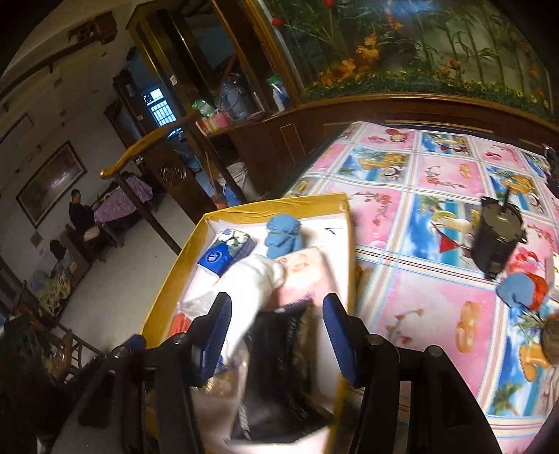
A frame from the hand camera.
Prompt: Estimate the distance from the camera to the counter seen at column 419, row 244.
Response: Maybe 0.216 meters.

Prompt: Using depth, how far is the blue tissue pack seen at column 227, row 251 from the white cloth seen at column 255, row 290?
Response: I'd say 0.112 meters.

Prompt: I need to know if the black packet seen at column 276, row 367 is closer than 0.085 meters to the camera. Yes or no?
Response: No.

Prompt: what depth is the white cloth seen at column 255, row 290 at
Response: Estimated at 0.185 meters.

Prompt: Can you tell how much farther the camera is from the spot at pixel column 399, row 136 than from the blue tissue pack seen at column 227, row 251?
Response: Looks like 0.130 meters.

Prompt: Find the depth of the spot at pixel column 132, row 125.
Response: 2.940 meters, roughly.

